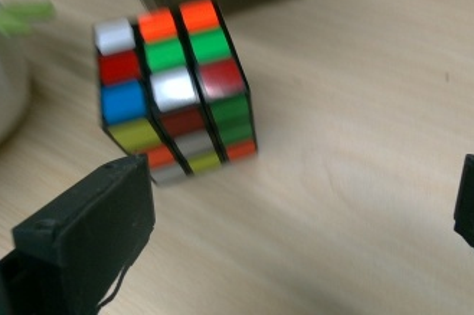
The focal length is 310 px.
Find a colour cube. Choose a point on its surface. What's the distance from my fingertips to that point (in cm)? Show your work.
Where the fingertips would meet: pixel (300, 160), depth: about 11.2 cm
Colour cube: pixel (177, 115), depth: about 11.7 cm
Forward = object depth - fingertip depth = 11.7 - 11.2 = 0.5 cm
Right of the fingertips: about -4.6 cm
Down from the fingertips: about -1.6 cm
Total distance = sqrt(forward^2 + right^2 + down^2) = sqrt(0.5^2 + (-4.6)^2 + (-1.6)^2) = 4.9 cm
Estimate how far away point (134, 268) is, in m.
0.14
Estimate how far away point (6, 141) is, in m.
0.18
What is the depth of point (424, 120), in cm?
17.9
